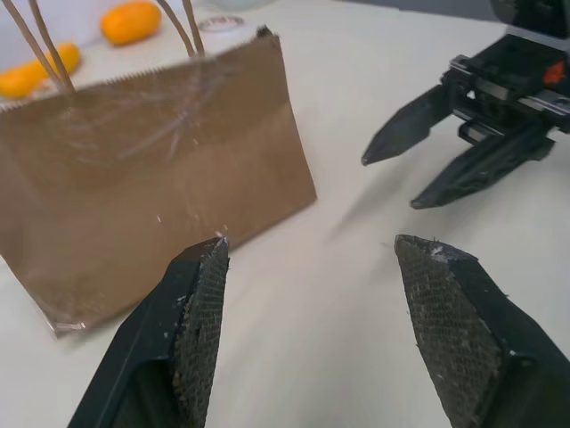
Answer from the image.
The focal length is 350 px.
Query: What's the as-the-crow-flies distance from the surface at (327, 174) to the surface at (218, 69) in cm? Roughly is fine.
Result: approximately 13 centimetres
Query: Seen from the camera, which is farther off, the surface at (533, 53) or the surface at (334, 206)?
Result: the surface at (334, 206)
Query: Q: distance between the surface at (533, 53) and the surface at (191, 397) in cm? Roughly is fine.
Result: approximately 21 centimetres
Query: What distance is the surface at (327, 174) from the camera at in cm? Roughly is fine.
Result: approximately 31 centimetres
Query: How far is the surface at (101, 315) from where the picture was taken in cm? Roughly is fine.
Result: approximately 21 centimetres
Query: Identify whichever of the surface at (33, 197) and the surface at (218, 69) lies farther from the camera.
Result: the surface at (218, 69)
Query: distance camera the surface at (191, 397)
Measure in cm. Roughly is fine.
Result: approximately 7 centimetres
